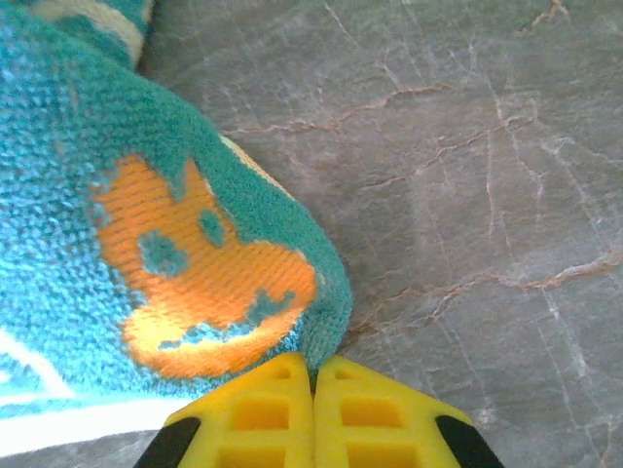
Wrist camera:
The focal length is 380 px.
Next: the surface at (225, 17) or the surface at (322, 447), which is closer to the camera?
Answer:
The surface at (322, 447).
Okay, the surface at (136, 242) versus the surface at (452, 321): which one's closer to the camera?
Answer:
The surface at (136, 242).
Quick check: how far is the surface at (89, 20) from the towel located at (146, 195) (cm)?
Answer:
4.9 centimeters.
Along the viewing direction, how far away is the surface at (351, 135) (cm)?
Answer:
9.9 centimeters.
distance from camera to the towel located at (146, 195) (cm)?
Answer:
7.1 centimeters.
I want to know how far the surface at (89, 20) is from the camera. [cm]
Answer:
8.7 centimeters.
